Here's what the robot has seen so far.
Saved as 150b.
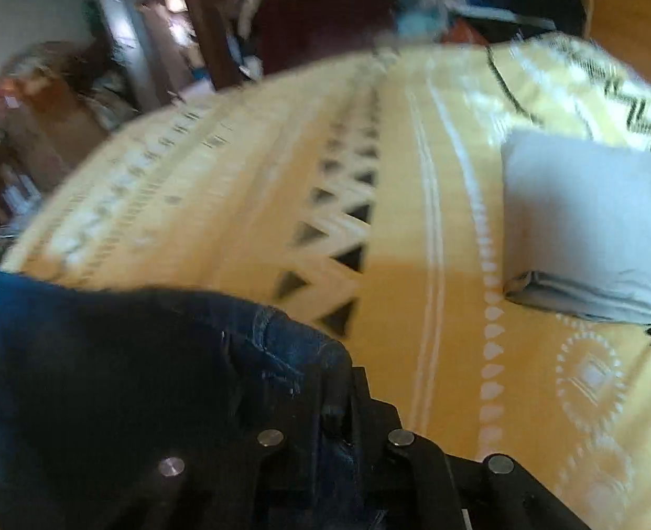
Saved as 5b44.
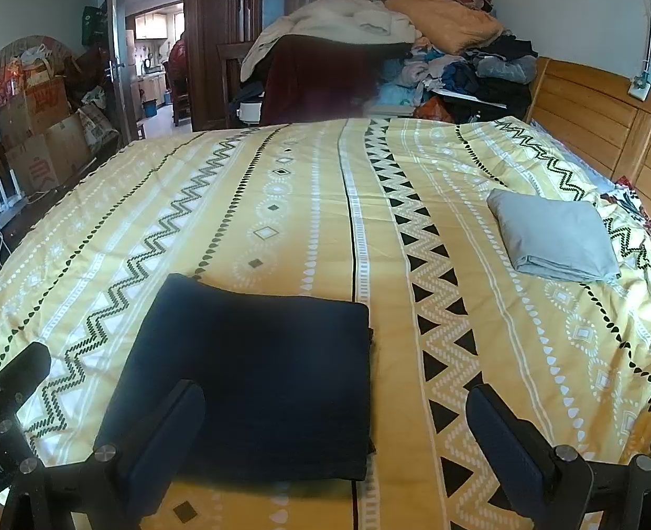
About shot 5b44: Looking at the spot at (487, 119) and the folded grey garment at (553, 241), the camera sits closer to the folded grey garment at (553, 241).
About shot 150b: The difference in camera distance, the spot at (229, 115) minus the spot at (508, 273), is 49.8 cm.
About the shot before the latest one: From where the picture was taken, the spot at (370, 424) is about 8.6 cm away.
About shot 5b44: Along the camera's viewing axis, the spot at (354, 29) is 140.7 cm out.
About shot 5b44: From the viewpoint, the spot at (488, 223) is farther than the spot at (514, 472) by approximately 66.7 cm.
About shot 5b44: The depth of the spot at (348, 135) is 120.6 cm.
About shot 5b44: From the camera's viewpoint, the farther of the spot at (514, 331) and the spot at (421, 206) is the spot at (421, 206).
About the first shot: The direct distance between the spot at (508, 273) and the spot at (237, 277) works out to 27.4 cm.
